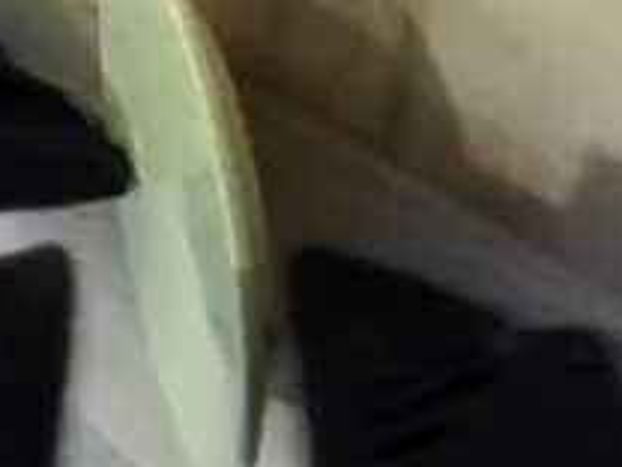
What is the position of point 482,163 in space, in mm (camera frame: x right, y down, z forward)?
(31, -13, 204)

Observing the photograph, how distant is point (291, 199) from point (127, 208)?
0.053 meters

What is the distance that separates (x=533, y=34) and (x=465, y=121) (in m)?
0.022

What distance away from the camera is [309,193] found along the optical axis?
0.776 ft

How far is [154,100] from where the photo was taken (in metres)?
0.228

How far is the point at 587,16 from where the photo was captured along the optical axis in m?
0.182

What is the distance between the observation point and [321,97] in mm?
225

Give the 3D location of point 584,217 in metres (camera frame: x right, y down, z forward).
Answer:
(0.046, -0.003, 0.194)

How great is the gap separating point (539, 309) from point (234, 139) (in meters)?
0.067

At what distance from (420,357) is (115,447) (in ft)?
0.594

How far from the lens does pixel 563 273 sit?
0.200 meters

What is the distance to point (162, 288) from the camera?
24.9 centimetres

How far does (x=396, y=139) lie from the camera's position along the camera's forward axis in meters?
0.216

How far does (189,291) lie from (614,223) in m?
0.083

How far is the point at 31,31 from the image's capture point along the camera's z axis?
11.34 inches

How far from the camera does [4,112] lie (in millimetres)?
253

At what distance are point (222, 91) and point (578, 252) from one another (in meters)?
0.068

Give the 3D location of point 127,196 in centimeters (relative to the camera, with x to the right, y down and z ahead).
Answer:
(-4.6, -0.9, 26.8)
